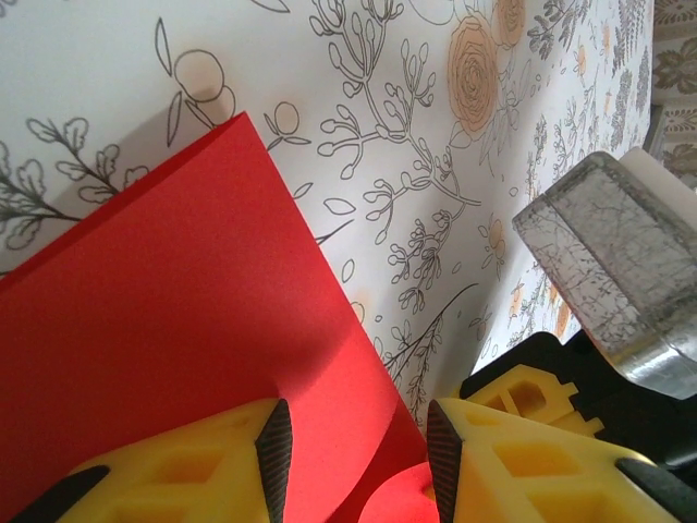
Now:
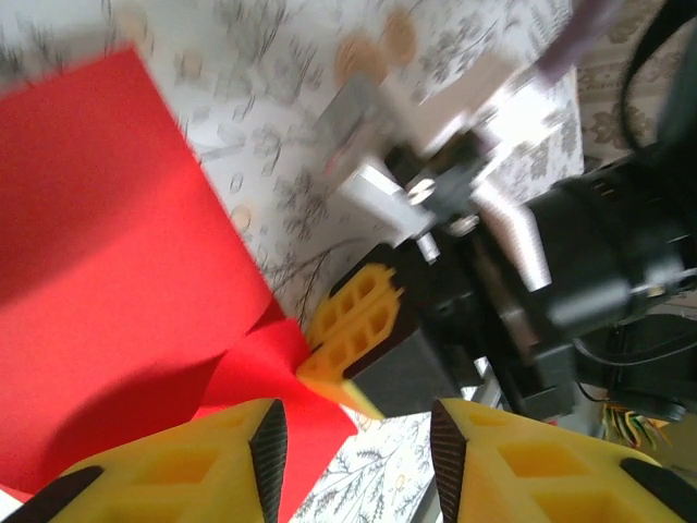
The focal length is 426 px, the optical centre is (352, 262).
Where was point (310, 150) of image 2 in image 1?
[424, 194]
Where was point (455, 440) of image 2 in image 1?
on the gripper
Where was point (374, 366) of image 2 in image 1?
hidden
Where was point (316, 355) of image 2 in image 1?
hidden
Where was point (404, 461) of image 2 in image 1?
hidden
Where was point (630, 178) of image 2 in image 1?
moved
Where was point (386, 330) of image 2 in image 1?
hidden
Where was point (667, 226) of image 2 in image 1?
out of view
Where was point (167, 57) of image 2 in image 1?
[255, 111]
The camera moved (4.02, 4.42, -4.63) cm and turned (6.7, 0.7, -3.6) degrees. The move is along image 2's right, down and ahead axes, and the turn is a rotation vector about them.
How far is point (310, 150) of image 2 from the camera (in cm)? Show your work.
In image 1: (424, 194)
Lens distortion: small
Without the rotation = (424, 194) rotated by (-6.7, -0.7, 3.6) degrees = (420, 249)
Parallax in x = 420 - 310 = 110 px
Pixels from centre = 420 - 352 = 68 px
Depth = (focal length × move right - pixels from centre × move ahead) / parallax = (426 × 4.02 - 68 × (-4.63)) / 110 = (1712.52 - (-314.84)) / 110 = 2027.36 / 110 = 18.4 cm
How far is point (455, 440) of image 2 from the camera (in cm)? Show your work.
In image 1: it moves with the camera, so can't triangulate
Depth ≈ 7.6 cm
